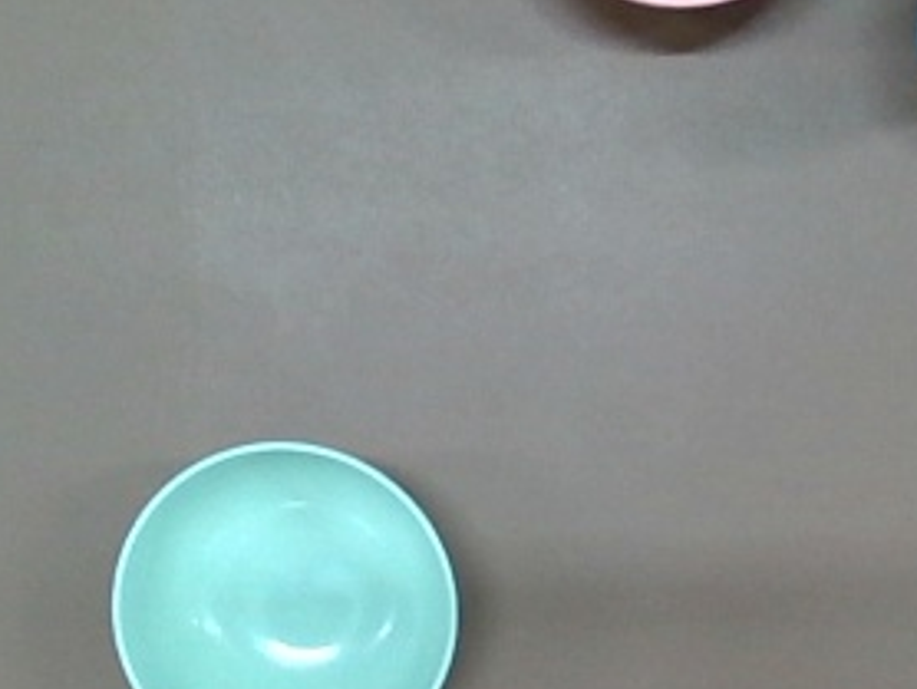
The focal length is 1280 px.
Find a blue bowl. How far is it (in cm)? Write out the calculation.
Pixel: (288, 595)
Edge pixels: (113, 611), (456, 611)
Span in pixels = 456 - 113 = 343 px
Physical span ≈ 13.8 cm
Distance = focal length × physical span / span in pixels = 1280 × 13.8 / 343 = 51.5 cm
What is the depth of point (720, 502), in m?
0.55
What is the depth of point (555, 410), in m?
0.54
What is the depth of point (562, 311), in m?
0.54
